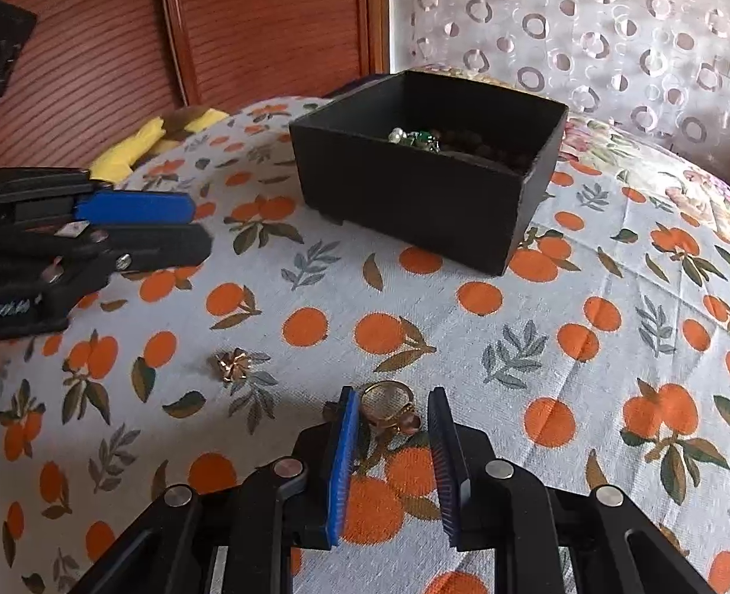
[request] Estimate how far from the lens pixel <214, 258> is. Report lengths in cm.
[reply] 20.0
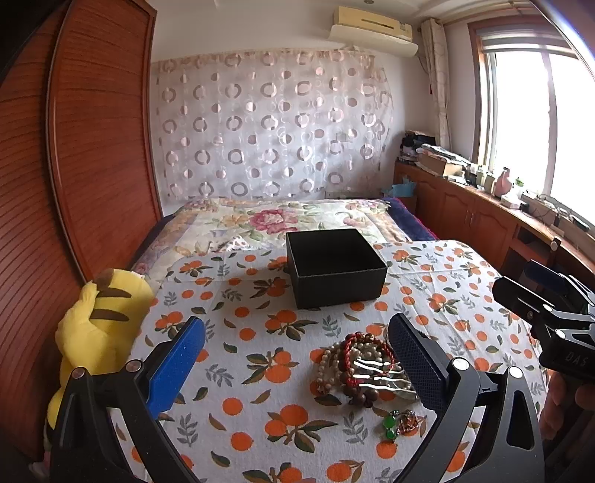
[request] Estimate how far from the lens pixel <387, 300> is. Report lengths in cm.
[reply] 32.5
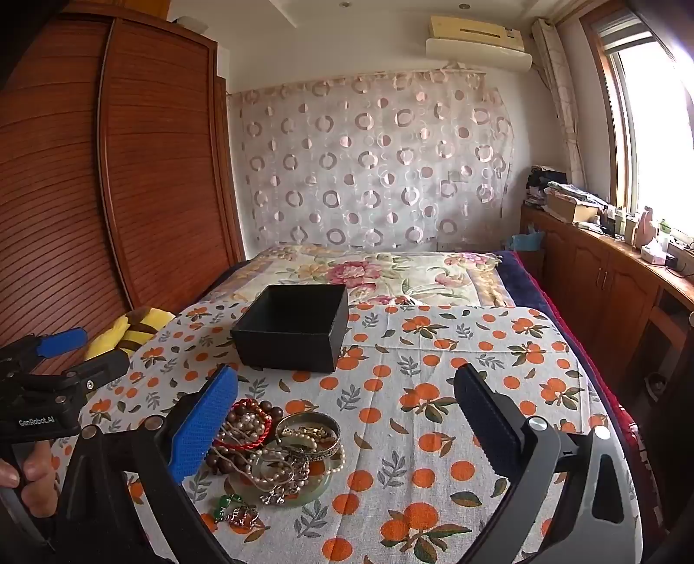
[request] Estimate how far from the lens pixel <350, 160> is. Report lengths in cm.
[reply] 195.1
